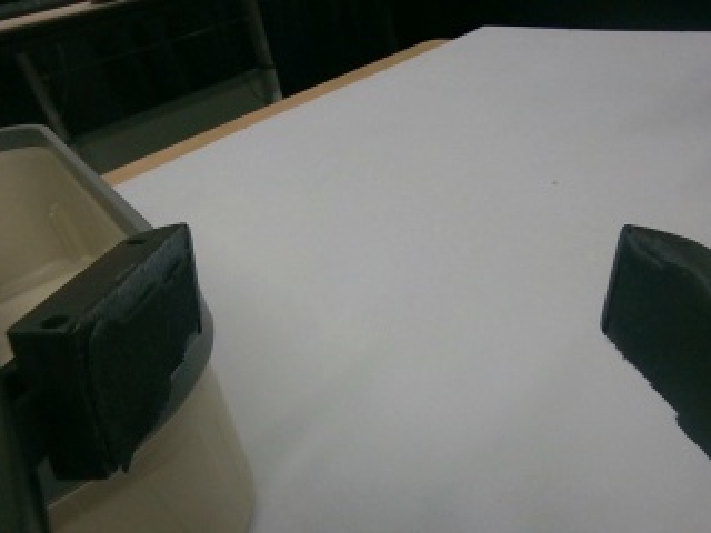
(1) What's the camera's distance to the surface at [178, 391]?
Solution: Estimated at 10.4 centimeters.
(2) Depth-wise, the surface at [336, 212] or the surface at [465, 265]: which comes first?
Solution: the surface at [465, 265]
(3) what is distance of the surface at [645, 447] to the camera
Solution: The depth is 15.9 centimeters.
